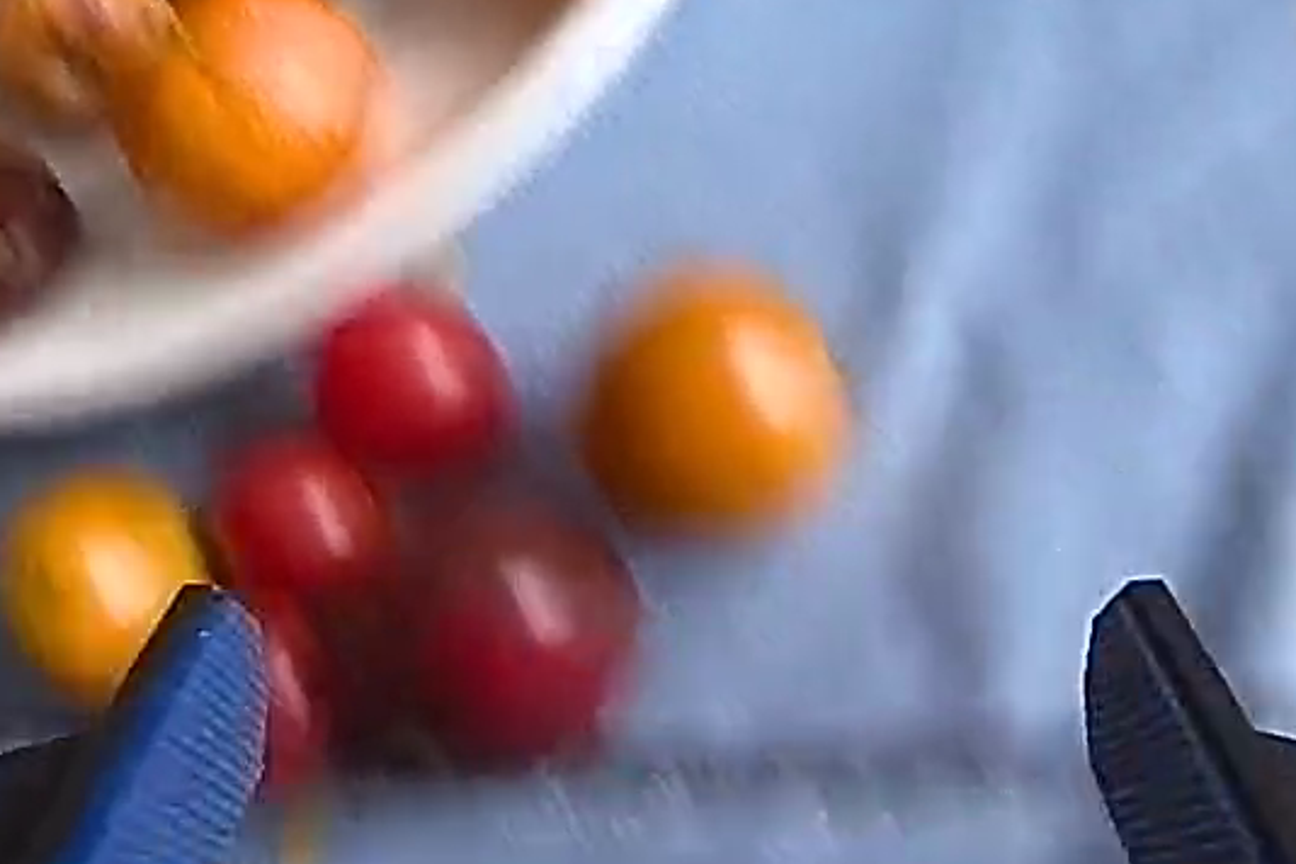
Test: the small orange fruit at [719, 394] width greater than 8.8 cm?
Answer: no
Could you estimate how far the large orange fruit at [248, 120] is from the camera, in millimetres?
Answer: 237
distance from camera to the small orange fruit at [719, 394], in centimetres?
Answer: 20
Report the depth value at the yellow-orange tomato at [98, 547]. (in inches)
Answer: 8
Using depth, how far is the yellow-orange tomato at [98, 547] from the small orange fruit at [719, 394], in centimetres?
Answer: 10
